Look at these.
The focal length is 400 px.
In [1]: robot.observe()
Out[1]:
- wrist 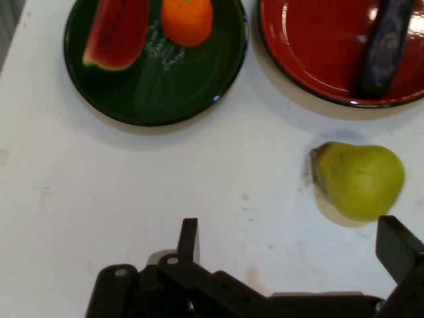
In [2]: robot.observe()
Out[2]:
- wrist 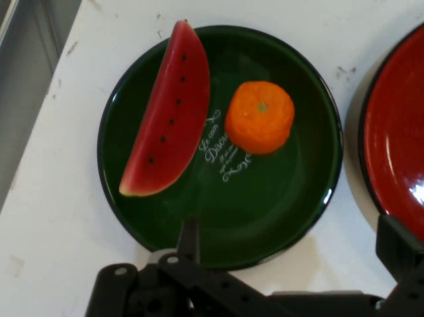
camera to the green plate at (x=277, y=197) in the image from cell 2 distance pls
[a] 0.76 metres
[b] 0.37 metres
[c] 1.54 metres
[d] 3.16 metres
b

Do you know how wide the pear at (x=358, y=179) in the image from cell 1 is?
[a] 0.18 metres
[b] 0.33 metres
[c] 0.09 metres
c

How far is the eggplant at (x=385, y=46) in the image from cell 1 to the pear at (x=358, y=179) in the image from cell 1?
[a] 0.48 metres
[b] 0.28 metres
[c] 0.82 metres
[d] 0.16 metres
d

